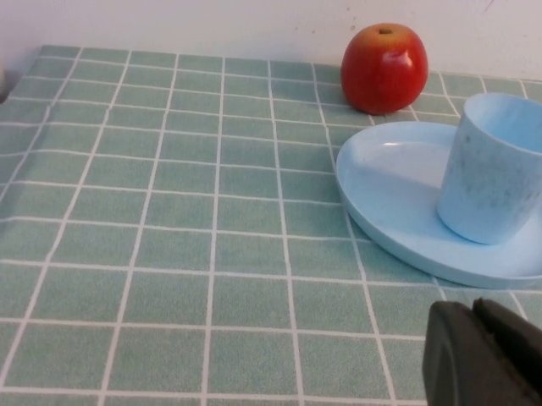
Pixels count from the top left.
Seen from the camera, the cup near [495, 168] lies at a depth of 0.318 m.
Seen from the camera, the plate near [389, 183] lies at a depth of 0.414 m.
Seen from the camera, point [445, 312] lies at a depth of 0.107 m.
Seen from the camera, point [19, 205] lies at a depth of 0.353 m.
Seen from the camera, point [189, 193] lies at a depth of 0.382 m.
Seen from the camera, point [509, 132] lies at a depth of 0.364 m.
